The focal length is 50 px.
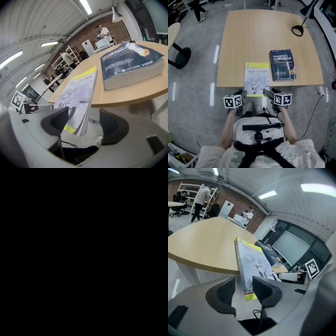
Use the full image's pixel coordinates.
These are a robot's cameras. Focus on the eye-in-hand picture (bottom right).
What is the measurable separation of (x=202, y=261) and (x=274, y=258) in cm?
37.6

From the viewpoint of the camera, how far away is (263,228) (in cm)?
353.9

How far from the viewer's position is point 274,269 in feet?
1.009

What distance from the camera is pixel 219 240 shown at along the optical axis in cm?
17.6

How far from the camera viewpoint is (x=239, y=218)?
1.647m

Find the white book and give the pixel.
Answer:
[253, 263]

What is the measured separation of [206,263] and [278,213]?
4.073m

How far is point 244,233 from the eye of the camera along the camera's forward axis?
0.604m

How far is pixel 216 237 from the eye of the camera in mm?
176

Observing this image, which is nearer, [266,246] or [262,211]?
[266,246]

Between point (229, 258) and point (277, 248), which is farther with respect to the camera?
point (277, 248)

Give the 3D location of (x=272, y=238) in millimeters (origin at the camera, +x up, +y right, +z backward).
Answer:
(907, 1367, -3224)

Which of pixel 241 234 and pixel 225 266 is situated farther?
pixel 241 234

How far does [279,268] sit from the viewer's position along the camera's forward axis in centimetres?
39.3

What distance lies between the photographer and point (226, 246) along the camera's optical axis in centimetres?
18.1

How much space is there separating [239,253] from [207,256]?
0.343ft

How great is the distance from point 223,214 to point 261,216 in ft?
9.229

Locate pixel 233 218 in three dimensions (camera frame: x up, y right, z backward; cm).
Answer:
(139.2, -72.7, -172.4)
